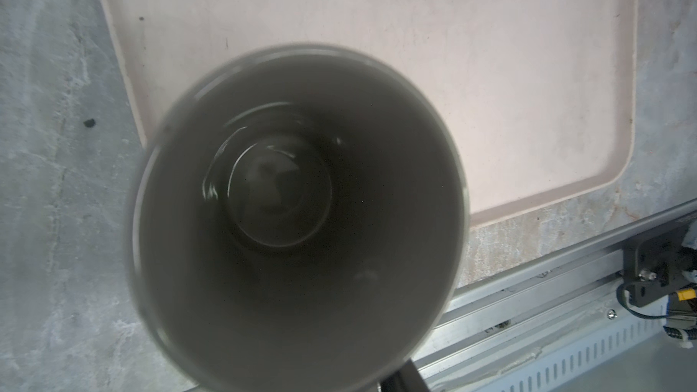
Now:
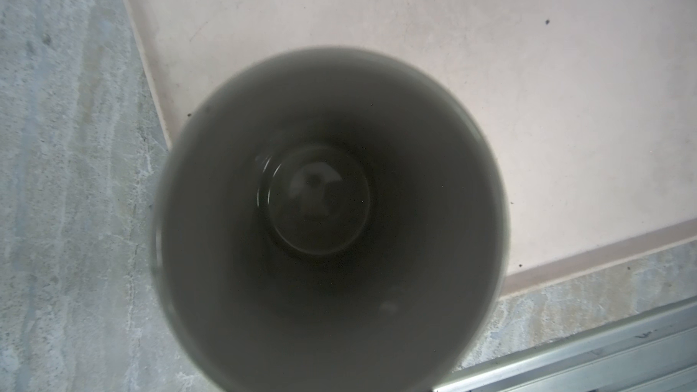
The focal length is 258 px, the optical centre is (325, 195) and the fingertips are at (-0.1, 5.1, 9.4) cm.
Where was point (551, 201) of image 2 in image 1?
[487, 156]
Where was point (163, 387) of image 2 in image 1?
[96, 339]
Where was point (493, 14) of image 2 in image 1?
out of view
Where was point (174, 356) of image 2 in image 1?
[111, 302]
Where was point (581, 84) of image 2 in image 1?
[515, 57]
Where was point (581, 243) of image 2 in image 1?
[507, 195]
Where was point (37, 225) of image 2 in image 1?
out of view
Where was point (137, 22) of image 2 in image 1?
out of view
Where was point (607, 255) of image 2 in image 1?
[524, 205]
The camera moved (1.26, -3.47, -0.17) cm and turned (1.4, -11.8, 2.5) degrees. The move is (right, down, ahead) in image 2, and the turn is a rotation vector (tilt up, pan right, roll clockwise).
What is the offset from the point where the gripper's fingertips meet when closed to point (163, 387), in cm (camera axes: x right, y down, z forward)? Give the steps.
In image 1: (96, 339)
Lens distortion: small, but non-square pixels can throw off triangulation
Estimated depth ≈ 17.9 cm
Right of the camera ≈ -11.3 cm
Down from the camera ≈ 12.5 cm
Offset = (right, down, depth) − fingertips = (-11.3, 12.5, 17.9) − (-0.1, 5.1, 9.4) = (-11.2, 7.4, 8.5) cm
Between the fingers? no
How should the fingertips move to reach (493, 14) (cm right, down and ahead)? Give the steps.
In image 1: out of view, so can't triangulate
Estimated depth ≈ 16.6 cm
Right of the camera ≈ 10.8 cm
Down from the camera ≈ -10.9 cm
Offset = (right, down, depth) − fingertips = (10.8, -10.9, 16.6) − (-0.1, 5.1, 9.4) = (10.9, -16.0, 7.2) cm
Between the fingers? no
